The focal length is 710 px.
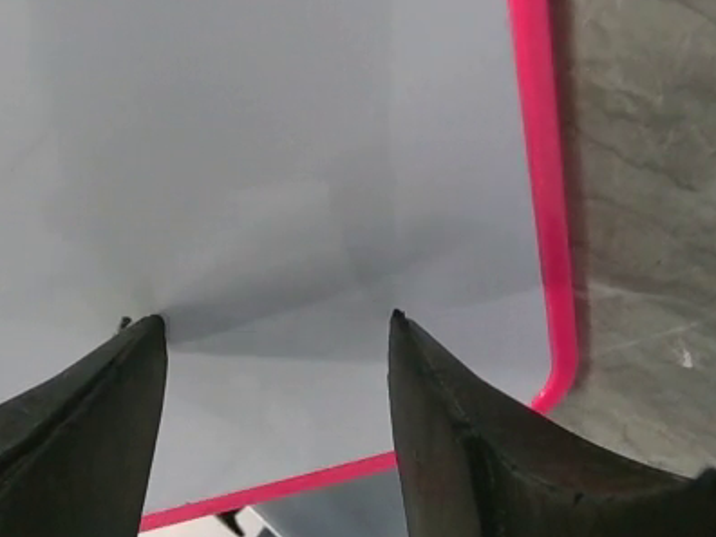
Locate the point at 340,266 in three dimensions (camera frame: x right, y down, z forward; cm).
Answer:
(-0.4, 0.0, 14.8)

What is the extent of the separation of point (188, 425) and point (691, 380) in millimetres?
113

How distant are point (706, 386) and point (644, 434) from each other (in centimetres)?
3.2

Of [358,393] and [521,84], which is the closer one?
[521,84]

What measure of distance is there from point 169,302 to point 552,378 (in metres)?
0.093

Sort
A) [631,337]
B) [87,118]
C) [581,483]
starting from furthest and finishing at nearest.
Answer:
1. [631,337]
2. [87,118]
3. [581,483]

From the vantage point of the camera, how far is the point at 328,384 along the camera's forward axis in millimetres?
167

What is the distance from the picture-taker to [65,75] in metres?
0.115

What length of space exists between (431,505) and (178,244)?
0.072 m

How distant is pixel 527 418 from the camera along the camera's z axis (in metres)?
0.092

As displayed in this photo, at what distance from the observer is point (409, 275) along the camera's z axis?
15.1 cm

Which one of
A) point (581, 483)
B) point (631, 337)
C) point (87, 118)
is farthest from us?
point (631, 337)

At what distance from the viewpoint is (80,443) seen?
0.293ft

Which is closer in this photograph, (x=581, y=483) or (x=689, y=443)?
(x=581, y=483)

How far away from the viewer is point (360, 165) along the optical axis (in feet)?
0.440

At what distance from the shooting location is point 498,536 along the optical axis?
0.220 feet

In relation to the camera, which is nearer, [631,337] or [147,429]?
[147,429]

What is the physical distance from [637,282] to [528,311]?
0.077 feet

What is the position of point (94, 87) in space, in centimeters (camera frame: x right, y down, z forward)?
(-4.5, -3.1, 11.8)

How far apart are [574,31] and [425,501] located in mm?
78

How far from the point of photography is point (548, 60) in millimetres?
122

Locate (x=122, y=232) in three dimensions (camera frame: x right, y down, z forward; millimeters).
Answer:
(-46, -7, 136)

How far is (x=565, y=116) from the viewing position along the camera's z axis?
131 mm
